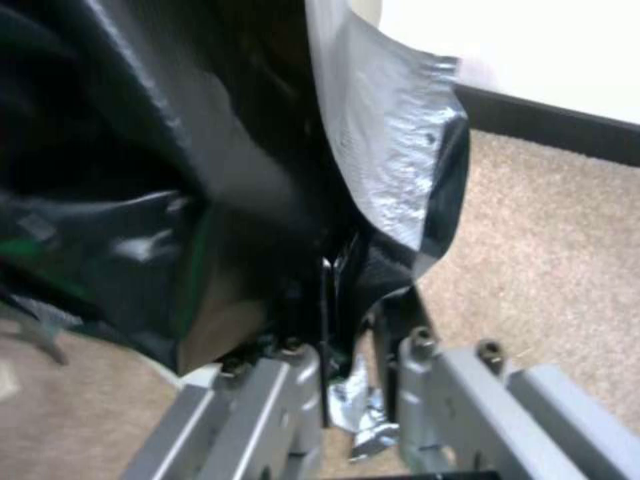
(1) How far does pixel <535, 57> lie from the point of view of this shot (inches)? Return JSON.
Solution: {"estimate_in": 19.7}
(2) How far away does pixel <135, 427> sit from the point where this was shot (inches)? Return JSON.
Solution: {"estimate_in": 12.8}
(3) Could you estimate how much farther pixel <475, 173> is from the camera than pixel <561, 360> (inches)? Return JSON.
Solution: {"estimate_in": 4.3}
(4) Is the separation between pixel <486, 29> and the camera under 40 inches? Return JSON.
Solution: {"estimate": true}
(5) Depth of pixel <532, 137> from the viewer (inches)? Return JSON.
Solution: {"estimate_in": 21.2}
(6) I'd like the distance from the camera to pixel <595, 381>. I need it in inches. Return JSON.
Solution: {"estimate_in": 14.9}
